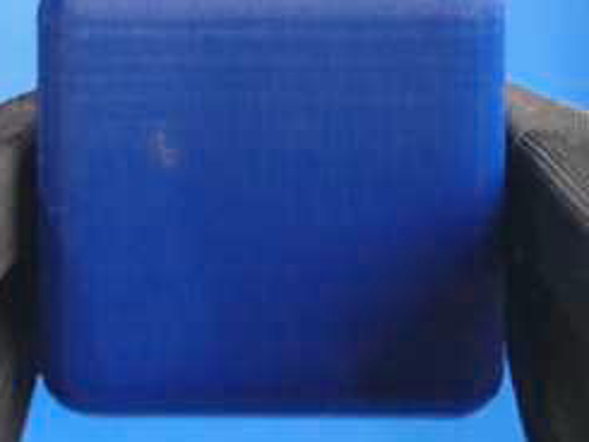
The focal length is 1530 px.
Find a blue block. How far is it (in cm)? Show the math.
Pixel: (275, 183)
Edges: (37, 187), (503, 187)
Span in pixels = 503 − 37 = 466 px
True span ≈ 4.2 cm
Distance from the camera = focal length × true span ÷ span in pixels = 1530 × 4.2 ÷ 466 = 13.8 cm
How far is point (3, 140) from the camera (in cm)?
13.9
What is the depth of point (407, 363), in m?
0.14
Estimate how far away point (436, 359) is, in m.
0.14
